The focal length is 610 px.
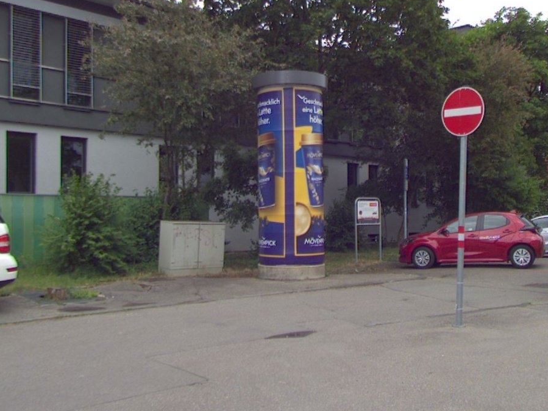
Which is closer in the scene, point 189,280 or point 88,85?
point 189,280

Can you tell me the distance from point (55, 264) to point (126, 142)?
6519mm

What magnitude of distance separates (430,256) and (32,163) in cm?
1121

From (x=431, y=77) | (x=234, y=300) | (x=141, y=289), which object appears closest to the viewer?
(x=234, y=300)

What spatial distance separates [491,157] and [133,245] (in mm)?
12355

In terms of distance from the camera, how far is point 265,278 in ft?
39.9

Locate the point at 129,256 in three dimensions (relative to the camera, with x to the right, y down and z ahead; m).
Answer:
(-3.47, 1.18, 14.67)

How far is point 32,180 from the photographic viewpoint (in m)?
17.0

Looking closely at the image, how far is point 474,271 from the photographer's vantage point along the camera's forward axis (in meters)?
14.3

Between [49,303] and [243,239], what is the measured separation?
1254 cm

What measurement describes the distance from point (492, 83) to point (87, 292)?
14.2 metres

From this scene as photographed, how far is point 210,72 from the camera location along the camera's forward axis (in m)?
12.7

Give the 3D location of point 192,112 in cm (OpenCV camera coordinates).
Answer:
(-164, -181, 1227)

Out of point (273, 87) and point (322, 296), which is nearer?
point (322, 296)

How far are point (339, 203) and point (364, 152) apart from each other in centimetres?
277

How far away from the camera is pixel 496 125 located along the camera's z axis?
64.1 feet

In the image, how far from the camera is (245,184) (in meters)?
17.6

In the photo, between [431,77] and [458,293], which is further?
[431,77]

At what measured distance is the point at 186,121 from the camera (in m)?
11.9

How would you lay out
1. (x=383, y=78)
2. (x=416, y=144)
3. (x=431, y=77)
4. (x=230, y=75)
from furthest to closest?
(x=416, y=144)
(x=383, y=78)
(x=431, y=77)
(x=230, y=75)

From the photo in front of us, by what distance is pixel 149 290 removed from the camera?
11.0 metres

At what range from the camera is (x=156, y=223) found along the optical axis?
15.0m

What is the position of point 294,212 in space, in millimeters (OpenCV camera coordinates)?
(410, 134, 12389)
